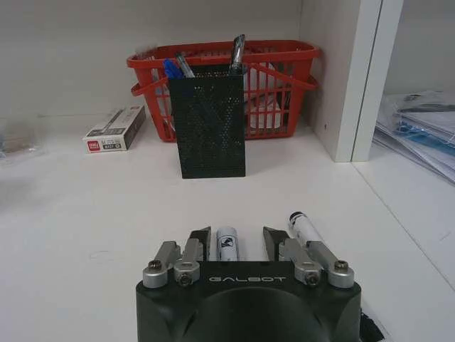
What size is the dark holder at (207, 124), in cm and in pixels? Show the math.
Real span ≈ 13.0 cm
Endpoints: (205, 65), (209, 176)
Span in pixels = √((209 − 205)² + (176 − 65)²) = 111 px
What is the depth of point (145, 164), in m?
0.35
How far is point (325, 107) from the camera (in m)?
0.35
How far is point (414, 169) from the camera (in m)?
0.30
